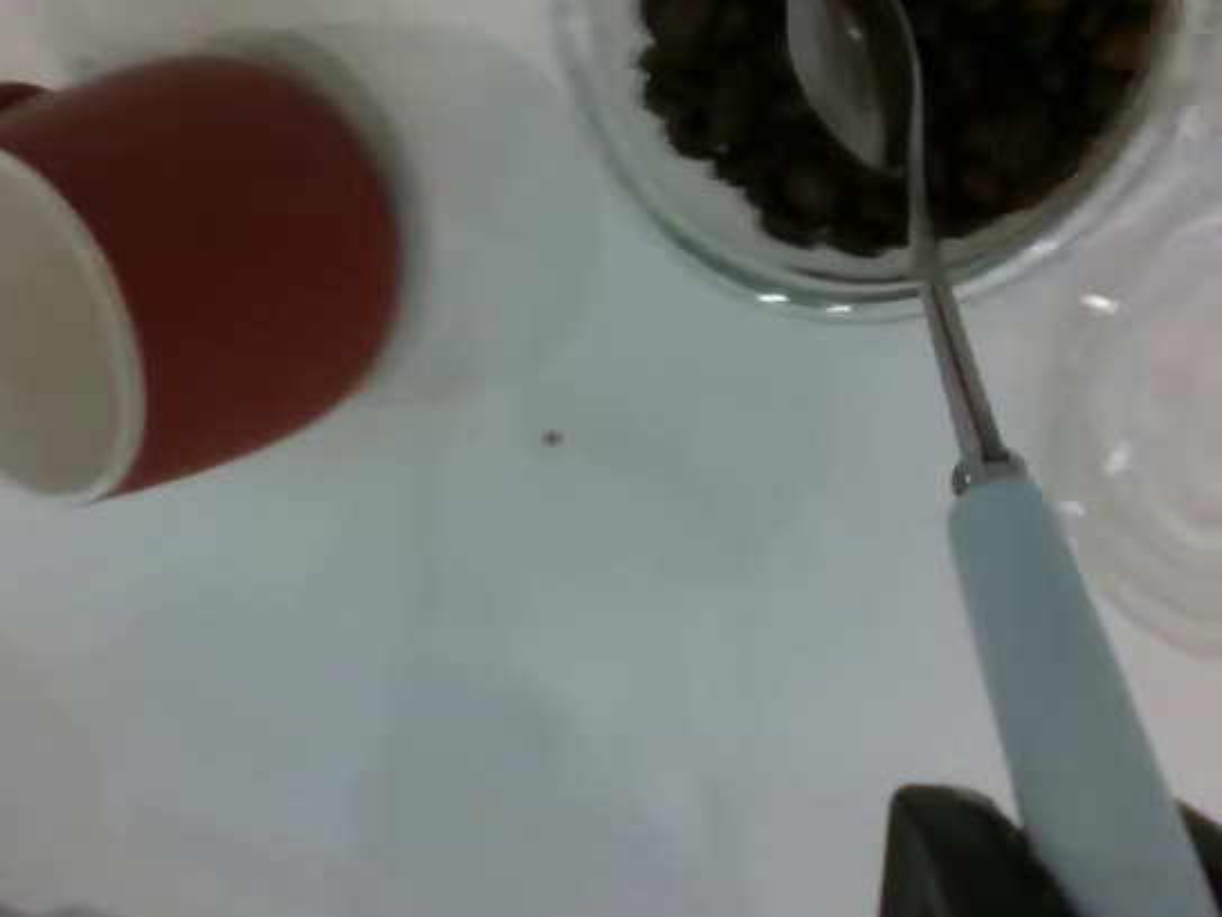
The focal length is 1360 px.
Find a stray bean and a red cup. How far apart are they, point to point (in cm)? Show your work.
Stray bean: at (553, 434), depth: about 33.1 cm
Red cup: at (165, 266), depth: about 27.2 cm
Gap across the image: about 8.5 cm
Depth gap = 33.1 - 27.2 = 5.9 cm
Total distance = sqrt(gap across the image^2 + depth gap^2) = sqrt(8.5^2 + 5.9^2) = 10.3 cm
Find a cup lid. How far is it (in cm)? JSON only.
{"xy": [1155, 457], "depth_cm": 25.5}
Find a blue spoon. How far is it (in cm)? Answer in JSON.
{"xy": [1041, 612], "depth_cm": 11.5}
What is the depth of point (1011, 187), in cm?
19.2
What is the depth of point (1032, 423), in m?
0.265
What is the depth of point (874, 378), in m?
0.279
